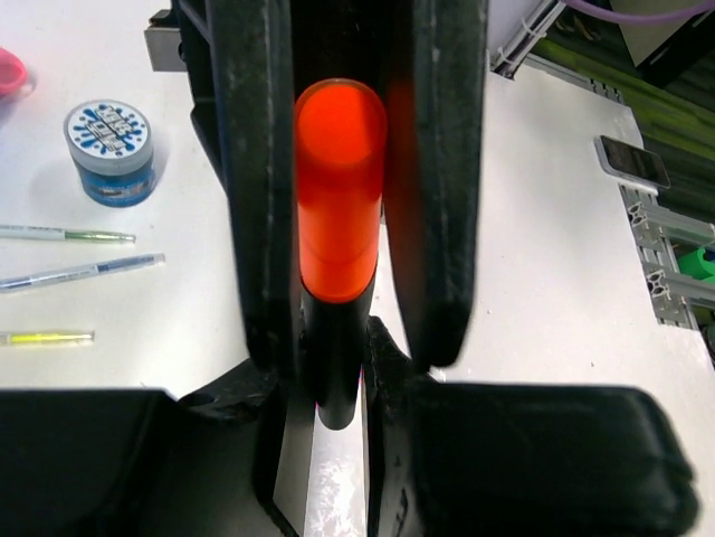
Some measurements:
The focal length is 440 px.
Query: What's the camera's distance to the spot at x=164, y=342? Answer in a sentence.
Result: From the viewpoint of this photo, the spot at x=164, y=342 is 36.9 cm away.
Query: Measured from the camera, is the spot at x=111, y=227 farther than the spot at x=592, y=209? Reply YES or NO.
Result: NO
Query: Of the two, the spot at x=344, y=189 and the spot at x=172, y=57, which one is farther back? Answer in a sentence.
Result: Of the pair the spot at x=344, y=189 and the spot at x=172, y=57, the one farther out is the spot at x=172, y=57.
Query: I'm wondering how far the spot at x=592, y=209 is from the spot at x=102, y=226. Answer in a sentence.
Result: The direct distance between the spot at x=102, y=226 and the spot at x=592, y=209 works out to 64.3 cm.
